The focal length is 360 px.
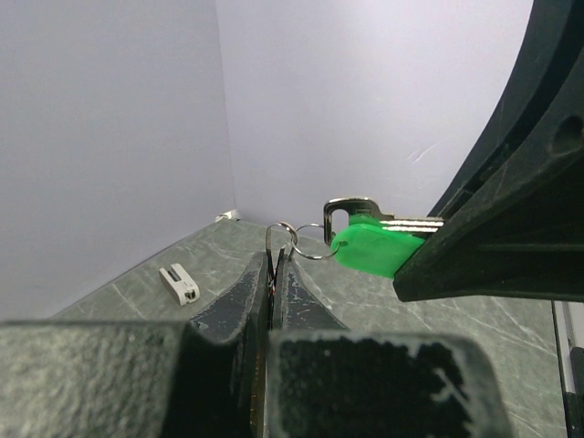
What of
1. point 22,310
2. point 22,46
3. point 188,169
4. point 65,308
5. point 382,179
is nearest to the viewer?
point 22,46

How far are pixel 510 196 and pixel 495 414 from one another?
8.3cm

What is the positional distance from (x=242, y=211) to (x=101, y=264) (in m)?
0.380

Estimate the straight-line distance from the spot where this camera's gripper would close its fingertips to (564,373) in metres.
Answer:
0.496

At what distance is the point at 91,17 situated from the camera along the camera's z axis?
21.98 inches

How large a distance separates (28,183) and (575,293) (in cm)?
65.2

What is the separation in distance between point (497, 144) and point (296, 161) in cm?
71.7

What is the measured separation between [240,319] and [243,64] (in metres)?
0.801

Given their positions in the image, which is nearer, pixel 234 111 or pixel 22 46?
pixel 22 46

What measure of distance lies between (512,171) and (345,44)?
64.9 cm

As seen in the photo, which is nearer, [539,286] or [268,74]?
[539,286]

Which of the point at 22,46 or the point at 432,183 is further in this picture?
the point at 432,183

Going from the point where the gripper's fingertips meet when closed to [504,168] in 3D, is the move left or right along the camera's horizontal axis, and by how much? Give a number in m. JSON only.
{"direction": "right", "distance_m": 0.059}

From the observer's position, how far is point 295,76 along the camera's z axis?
0.737 meters

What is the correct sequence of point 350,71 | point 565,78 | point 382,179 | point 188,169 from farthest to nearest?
point 188,169 > point 382,179 > point 350,71 > point 565,78

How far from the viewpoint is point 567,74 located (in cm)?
9.1

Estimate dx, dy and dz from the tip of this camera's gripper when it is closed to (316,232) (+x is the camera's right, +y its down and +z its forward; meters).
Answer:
(0.058, 0.006, 0.700)

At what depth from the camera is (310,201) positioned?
835 mm

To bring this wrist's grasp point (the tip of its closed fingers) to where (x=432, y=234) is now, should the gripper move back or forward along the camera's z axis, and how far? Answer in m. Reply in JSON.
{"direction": "back", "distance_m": 0.023}

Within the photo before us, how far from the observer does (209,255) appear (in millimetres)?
749

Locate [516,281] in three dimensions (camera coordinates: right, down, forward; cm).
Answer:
(7.8, 2.1, 12.3)

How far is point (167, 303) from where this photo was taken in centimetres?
61.2

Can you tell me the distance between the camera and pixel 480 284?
127mm

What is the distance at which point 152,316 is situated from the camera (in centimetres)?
58.4

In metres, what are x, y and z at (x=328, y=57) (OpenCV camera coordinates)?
(0.071, -0.316, 0.688)

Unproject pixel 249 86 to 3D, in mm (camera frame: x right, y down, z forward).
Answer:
(-93, -304, 800)

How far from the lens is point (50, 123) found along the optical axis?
54.4 cm
